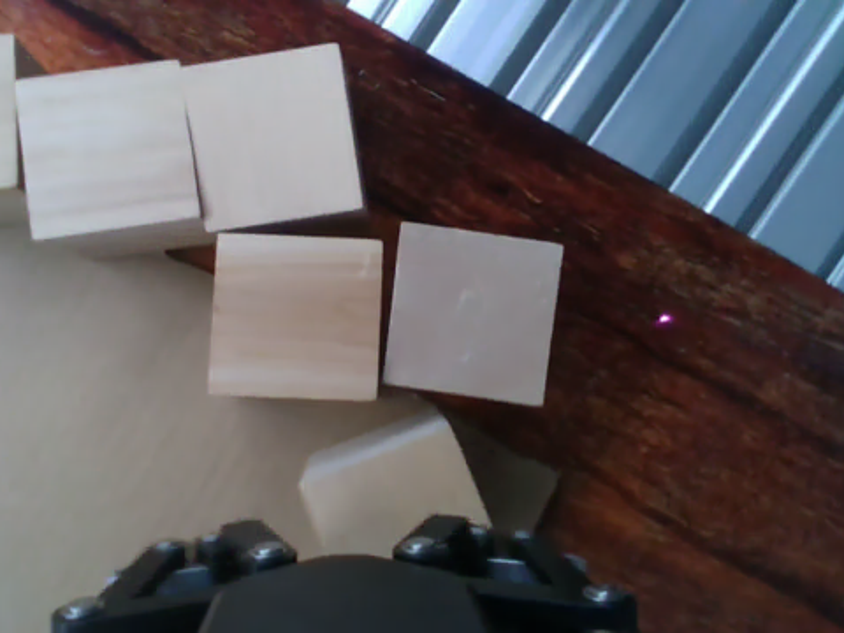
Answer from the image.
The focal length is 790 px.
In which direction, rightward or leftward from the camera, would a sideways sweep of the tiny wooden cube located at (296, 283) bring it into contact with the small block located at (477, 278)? rightward
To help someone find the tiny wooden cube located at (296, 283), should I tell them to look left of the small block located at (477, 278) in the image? yes
